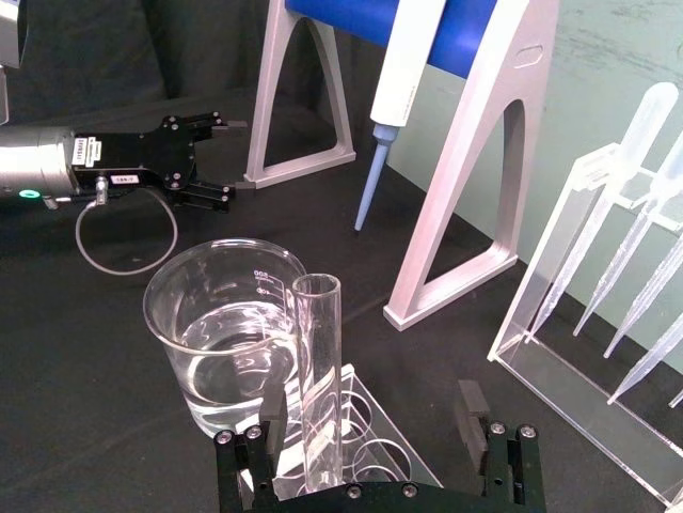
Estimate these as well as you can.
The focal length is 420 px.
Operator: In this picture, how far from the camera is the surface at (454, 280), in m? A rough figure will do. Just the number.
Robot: 0.42
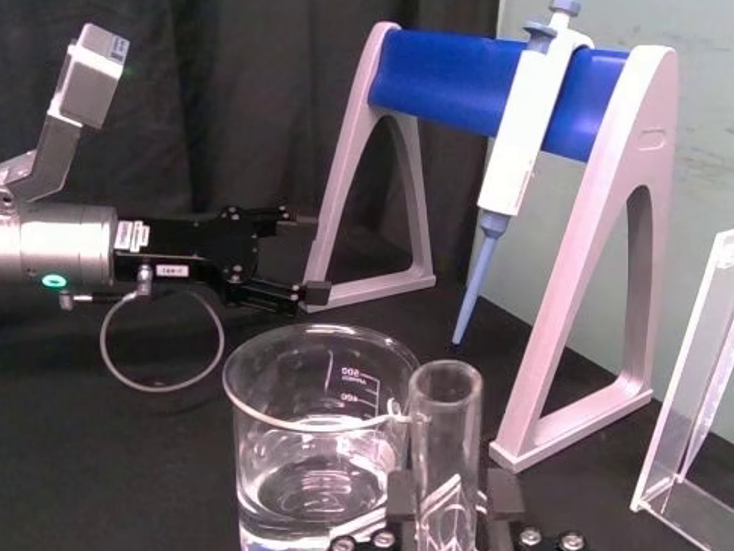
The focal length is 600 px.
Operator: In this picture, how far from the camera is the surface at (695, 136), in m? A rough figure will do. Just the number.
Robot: 0.72
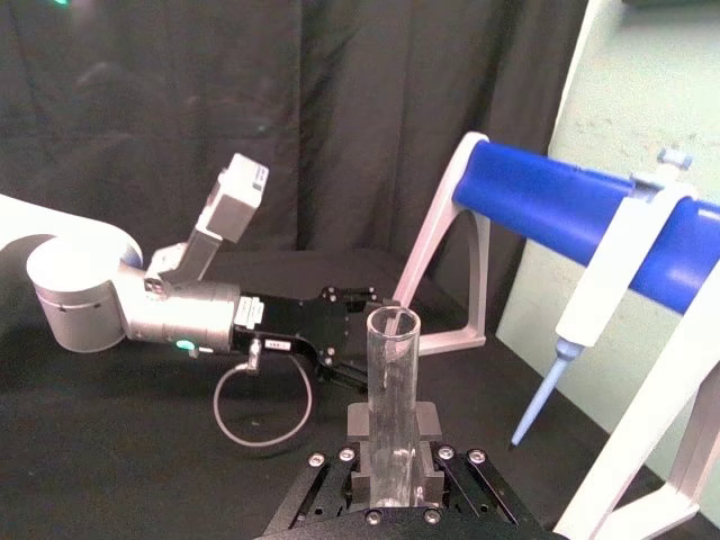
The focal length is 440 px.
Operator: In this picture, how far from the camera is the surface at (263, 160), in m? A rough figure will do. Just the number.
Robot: 0.74
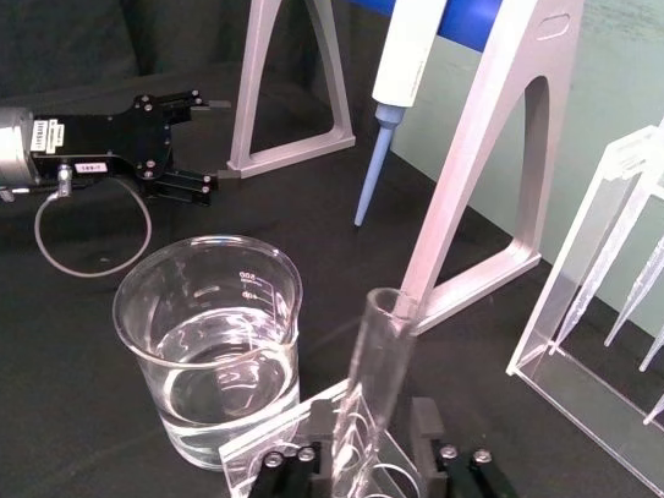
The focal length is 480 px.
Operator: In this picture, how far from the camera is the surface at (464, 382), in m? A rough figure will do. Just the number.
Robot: 0.35
